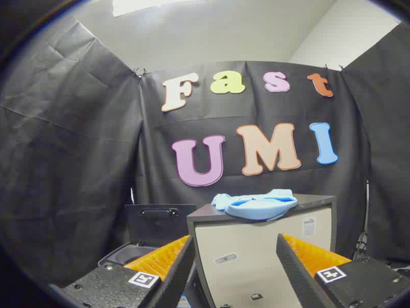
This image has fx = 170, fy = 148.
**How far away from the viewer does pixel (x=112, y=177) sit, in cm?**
~77.2 cm

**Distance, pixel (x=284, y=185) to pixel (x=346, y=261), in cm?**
~82.4 cm

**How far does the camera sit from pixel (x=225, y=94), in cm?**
~98.9 cm

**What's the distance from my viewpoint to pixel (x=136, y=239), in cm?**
~64.9 cm

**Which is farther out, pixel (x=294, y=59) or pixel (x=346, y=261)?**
pixel (x=294, y=59)

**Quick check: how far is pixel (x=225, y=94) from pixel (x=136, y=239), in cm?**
~103.9 cm

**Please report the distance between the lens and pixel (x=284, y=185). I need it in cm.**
~80.2 cm

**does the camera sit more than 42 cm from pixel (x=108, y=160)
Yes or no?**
yes

